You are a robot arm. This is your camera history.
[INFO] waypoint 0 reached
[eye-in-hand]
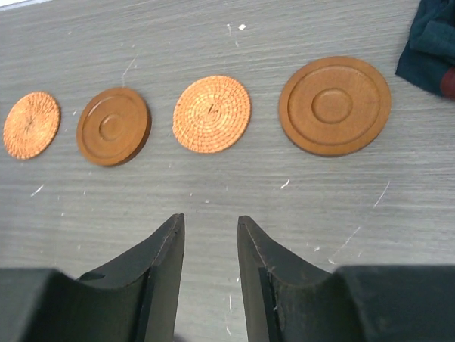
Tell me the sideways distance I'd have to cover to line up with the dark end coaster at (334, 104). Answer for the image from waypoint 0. 0.127 meters right, approximately.
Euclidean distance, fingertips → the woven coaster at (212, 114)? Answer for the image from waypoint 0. About 0.226 meters from the woven coaster at (212, 114).
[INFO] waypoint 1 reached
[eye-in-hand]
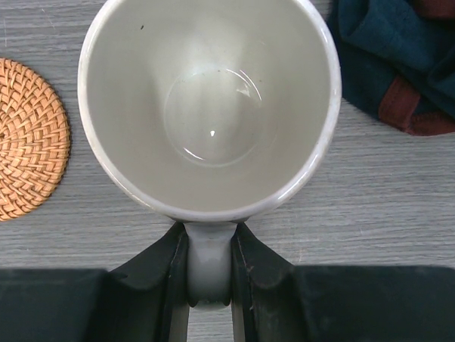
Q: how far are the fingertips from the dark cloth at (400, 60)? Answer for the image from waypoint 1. Looks like 0.122 meters.
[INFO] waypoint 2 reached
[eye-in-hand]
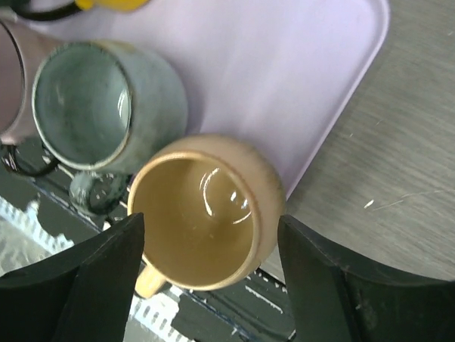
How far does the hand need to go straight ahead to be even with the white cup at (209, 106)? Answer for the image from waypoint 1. 0.050 meters in the pointing direction.
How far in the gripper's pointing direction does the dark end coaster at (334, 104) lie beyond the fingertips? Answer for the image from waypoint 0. 0.181 meters ahead.
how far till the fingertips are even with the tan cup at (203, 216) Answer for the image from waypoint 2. Looks like 0.047 meters.
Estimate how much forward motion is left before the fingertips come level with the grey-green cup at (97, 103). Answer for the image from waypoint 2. The grey-green cup at (97, 103) is 0.130 meters ahead.
